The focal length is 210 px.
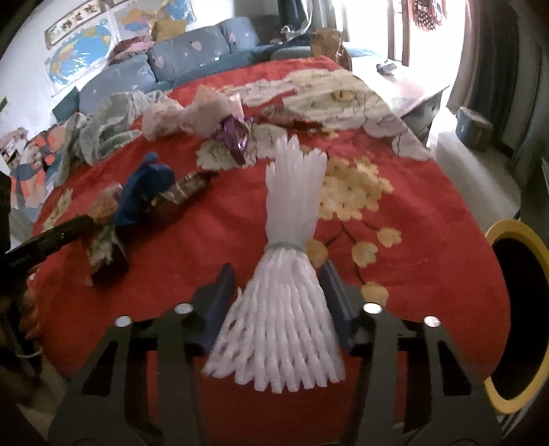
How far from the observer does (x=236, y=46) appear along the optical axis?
76.97 inches

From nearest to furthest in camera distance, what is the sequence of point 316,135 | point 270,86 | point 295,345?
point 295,345, point 316,135, point 270,86

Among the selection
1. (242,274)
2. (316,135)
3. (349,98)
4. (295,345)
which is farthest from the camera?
(349,98)

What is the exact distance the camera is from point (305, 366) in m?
0.07

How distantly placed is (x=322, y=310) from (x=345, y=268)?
0.130ft

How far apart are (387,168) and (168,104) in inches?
12.23

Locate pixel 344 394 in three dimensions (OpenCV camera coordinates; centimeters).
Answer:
(3.4, 8.6, 7.3)

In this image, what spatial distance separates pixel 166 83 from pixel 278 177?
2.07m

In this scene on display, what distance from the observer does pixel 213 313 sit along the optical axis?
74mm

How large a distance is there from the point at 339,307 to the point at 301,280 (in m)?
0.02

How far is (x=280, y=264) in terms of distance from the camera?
10.2 cm

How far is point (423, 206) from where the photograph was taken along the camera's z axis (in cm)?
13.1

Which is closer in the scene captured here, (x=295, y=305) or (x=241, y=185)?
(x=295, y=305)

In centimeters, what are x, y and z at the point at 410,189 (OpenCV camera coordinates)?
(10.8, -2.3, 14.3)

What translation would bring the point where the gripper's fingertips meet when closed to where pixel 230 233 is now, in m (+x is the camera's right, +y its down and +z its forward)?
(-0.032, -0.026, 0.017)

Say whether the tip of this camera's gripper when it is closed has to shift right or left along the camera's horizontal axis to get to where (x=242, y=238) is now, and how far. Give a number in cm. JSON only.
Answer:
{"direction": "left", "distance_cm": 2.3}

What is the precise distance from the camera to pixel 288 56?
145.4 centimetres

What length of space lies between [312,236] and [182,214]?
109mm

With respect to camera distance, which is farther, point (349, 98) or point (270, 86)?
point (270, 86)

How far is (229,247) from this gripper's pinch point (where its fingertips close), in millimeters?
37

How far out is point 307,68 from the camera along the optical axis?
1.332 feet

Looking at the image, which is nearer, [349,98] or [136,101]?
[349,98]

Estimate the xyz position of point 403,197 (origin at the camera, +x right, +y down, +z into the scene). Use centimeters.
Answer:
(9.7, -1.5, 13.8)

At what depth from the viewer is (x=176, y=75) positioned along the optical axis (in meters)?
1.78

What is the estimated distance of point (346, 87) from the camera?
0.27 metres

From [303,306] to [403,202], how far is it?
109 mm

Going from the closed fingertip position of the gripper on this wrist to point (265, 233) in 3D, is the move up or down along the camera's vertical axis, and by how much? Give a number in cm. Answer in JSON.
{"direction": "up", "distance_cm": 2.6}
